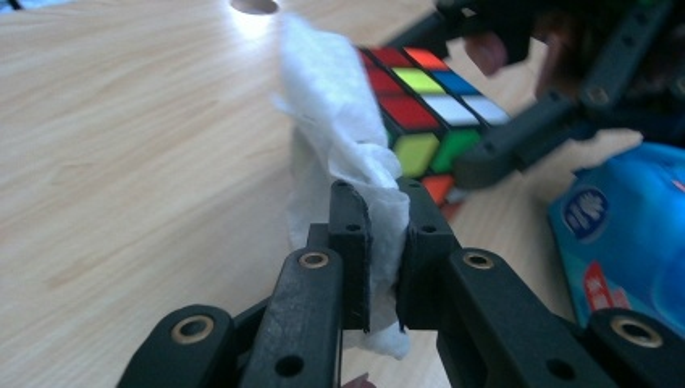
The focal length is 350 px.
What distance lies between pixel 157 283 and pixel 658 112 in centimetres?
20.3

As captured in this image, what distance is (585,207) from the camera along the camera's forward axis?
0.196 meters

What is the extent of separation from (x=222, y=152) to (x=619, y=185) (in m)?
0.227

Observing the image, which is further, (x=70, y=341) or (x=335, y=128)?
(x=70, y=341)

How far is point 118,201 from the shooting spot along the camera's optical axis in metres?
0.187

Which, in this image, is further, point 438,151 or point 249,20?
point 249,20

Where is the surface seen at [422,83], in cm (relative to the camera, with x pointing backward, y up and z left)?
(-12.3, 3.9, -2.8)

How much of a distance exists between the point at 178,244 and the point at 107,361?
57 mm

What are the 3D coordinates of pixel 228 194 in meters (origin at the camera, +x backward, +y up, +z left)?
(-0.203, 0.000, 0.066)

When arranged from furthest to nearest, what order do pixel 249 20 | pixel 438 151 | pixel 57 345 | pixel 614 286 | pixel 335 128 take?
1. pixel 249 20
2. pixel 614 286
3. pixel 57 345
4. pixel 438 151
5. pixel 335 128

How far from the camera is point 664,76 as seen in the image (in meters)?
0.112

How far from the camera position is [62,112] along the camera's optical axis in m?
0.222

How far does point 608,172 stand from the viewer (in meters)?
0.190

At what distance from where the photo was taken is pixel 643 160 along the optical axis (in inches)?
7.34

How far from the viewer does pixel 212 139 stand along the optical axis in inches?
9.03

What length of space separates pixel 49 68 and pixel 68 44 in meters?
0.035

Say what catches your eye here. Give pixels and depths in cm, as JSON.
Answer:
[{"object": "wipe", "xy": [340, 122], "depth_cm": 7.8}]

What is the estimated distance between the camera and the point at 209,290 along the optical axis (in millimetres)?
165
